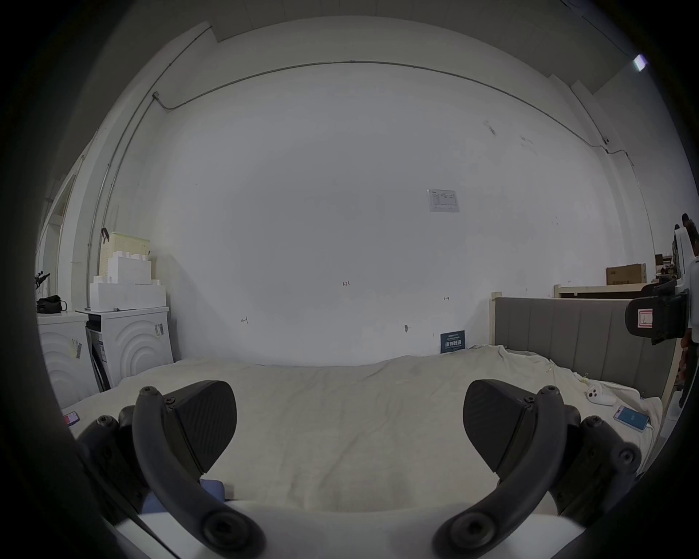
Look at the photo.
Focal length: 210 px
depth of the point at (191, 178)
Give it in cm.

Roughly 120.6 cm

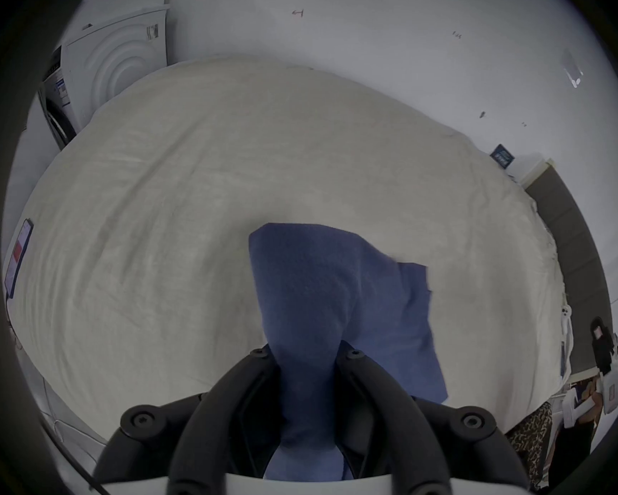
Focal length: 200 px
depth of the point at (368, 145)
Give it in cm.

Roughly 36.1 cm

